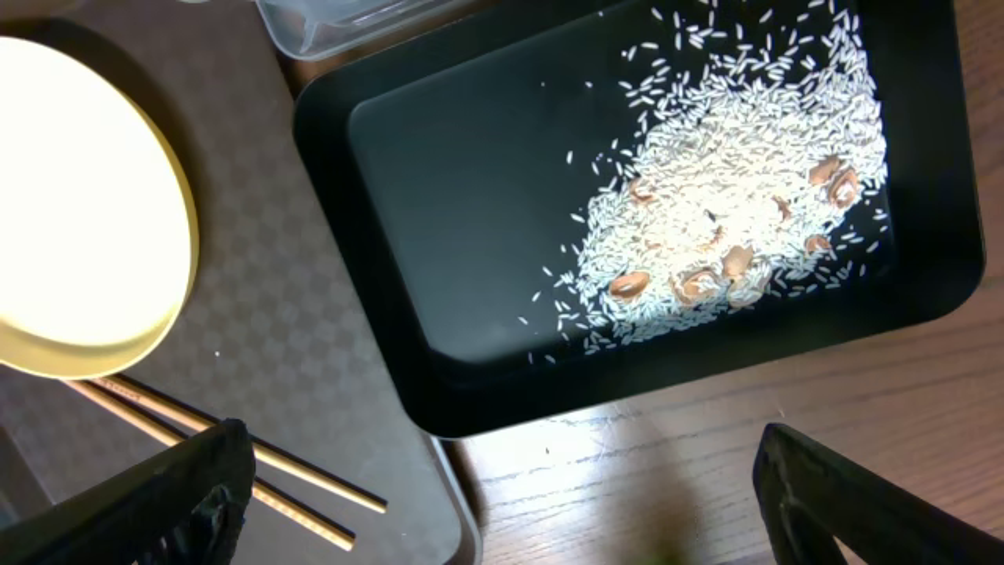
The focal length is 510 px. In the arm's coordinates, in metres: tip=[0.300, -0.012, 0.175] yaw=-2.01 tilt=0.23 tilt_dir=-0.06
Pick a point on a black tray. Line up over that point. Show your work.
Black tray: at (447, 120)
Going straight down, the gripper lands at: (529, 271)
Gap right in the image ≈ -0.042 m
Gap up in the image ≈ 0.078 m
Image right, in the arm's axes = (cos(yaw), sin(yaw)) = (cos(-2.01), sin(-2.01)) = (-0.425, -0.905)
Image up, in the arm's axes = (-sin(yaw), cos(yaw)) = (0.905, -0.425)
Move = gap right · image right + gap up · image up = -0.042 · (-0.425, -0.905) + 0.078 · (0.905, -0.425) = (0.088, 0.005) m
Target = tip + move = (0.300, -0.012) + (0.088, 0.005) = (0.388, -0.007) m
Distance to move = √(0.088² + 0.005²) = 0.088 m
Lined up already (within 0.02 m)? 0.088 ≥ 0.02, so no
